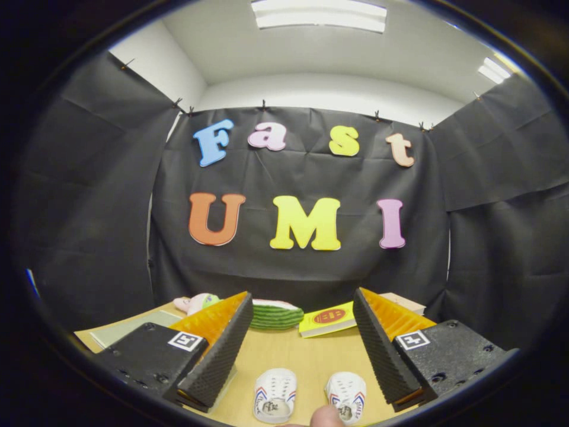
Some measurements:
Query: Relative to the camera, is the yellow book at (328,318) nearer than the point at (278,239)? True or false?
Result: True
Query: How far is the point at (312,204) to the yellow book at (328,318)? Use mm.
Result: Roughly 613 millimetres
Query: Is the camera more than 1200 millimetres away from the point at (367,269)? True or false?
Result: False
